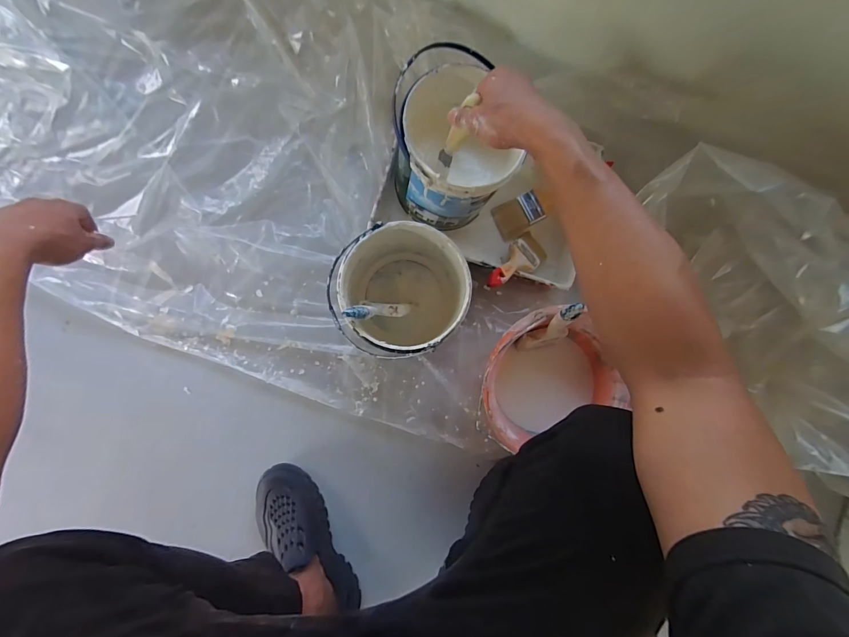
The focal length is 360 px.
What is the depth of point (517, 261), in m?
0.63
